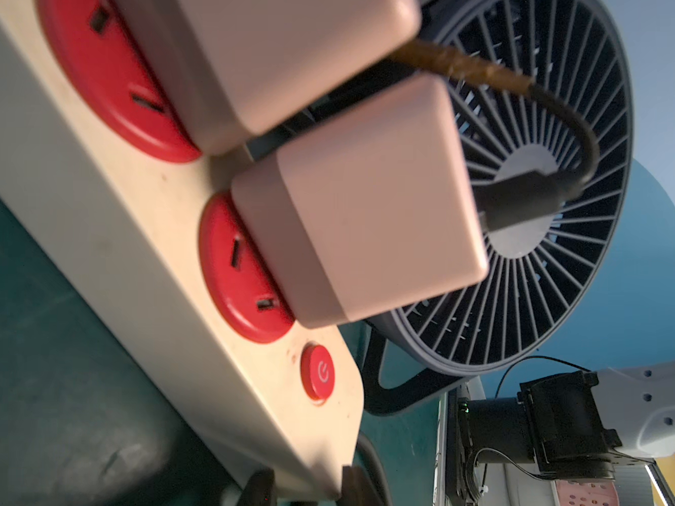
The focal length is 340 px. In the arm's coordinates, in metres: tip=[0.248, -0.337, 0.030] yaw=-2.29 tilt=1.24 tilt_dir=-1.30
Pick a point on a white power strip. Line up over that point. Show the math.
White power strip: at (108, 206)
Where the gripper would land: (312, 456)
Gap right in the image ≈ -0.068 m
Gap up in the image ≈ 0.037 m
Image right, in the arm's axes = (cos(yaw), sin(yaw)) = (cos(-2.29), sin(-2.29)) = (-0.659, -0.752)
Image up, in the arm's axes = (-sin(yaw), cos(yaw)) = (0.752, -0.659)
Move = gap right × image right + gap up × image up = -0.068 × (-0.659, -0.752) + 0.037 × (0.752, -0.659) = (0.073, 0.027) m
New position = tip + move = (0.248, -0.337) + (0.073, 0.027) = (0.321, -0.310) m
Length of the move = √(0.073² + 0.027²) = 0.078 m
Lined up to begin with (within 0.02 m)? 0.078 ≥ 0.02, so no
